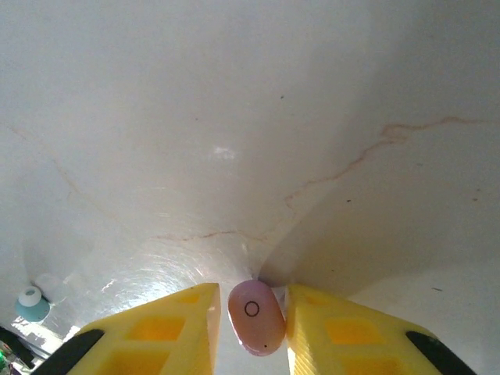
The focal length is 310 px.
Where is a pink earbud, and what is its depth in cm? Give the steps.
Pixel: (254, 318)
Edges: (244, 281), (269, 355)
Apparent size = √((269 − 244)² + (355 − 281)²) = 78 px
Physical size ≈ 2.2 cm
Distance = focal length × physical size ÷ apparent size = 310 × 2.2 ÷ 78 = 8.7 cm
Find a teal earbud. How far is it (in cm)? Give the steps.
Pixel: (31, 304)
Edges: (20, 293), (45, 317)
Apparent size = √((45 − 20)² + (317 − 293)²) = 35 px
Physical size ≈ 2.3 cm
Distance = focal length × physical size ÷ apparent size = 310 × 2.3 ÷ 35 = 20.4 cm
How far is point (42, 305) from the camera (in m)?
0.200
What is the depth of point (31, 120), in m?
0.099
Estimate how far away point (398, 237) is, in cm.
6.7
